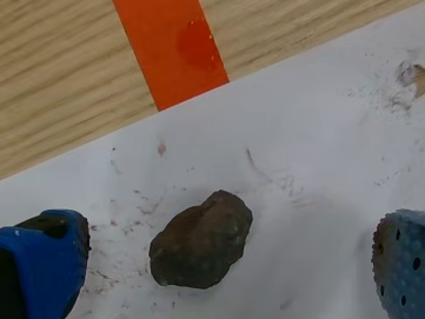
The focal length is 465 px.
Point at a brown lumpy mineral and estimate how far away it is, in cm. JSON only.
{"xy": [200, 240], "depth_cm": 11.0}
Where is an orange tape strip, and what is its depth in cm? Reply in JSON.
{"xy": [156, 13], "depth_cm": 11.7}
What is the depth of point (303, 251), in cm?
12.9
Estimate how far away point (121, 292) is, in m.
0.137
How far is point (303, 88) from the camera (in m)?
0.118
